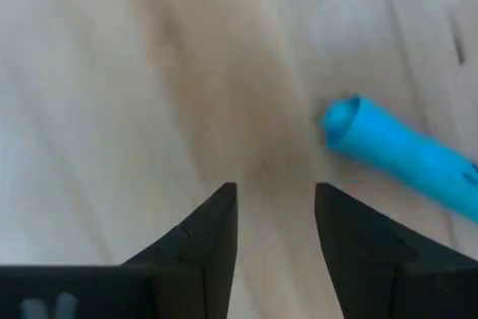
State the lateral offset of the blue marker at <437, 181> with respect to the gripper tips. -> 1.8 inches to the right
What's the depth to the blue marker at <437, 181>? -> around 3.8 inches
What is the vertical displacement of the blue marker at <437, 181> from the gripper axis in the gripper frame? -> 0.4 inches up
